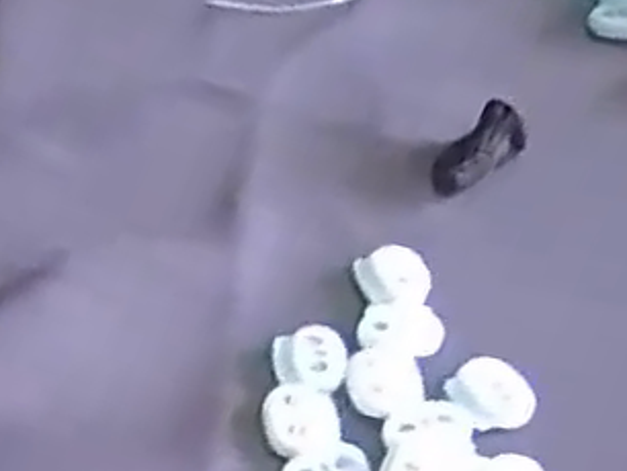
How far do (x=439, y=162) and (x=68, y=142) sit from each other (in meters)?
0.116

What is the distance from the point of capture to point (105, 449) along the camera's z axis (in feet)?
1.095

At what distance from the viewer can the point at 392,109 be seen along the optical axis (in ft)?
1.458

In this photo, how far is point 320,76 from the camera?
1.502 ft

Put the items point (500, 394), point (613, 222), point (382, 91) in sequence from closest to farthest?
point (500, 394) < point (613, 222) < point (382, 91)

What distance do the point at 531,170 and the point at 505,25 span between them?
8.3 centimetres

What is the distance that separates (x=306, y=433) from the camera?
34.0 centimetres

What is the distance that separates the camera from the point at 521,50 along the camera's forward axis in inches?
18.68

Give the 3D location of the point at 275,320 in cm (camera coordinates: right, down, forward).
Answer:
(-1.1, 2.4, 37.5)

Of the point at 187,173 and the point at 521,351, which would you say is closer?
the point at 521,351

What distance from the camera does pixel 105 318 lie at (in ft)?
1.210

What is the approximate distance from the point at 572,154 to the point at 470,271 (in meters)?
0.064

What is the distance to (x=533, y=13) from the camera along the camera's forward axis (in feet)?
1.615

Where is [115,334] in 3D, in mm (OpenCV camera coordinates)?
(-54, 27, 365)

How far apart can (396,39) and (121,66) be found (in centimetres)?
9.5

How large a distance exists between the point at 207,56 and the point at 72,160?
7.0 centimetres

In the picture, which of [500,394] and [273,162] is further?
[273,162]

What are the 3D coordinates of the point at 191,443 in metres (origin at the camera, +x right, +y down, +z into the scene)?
(-0.031, 0.053, 0.339)

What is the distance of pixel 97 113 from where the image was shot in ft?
1.446

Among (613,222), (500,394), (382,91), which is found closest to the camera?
(500,394)

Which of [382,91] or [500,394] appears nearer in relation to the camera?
[500,394]

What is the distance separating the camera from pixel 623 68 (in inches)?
18.22
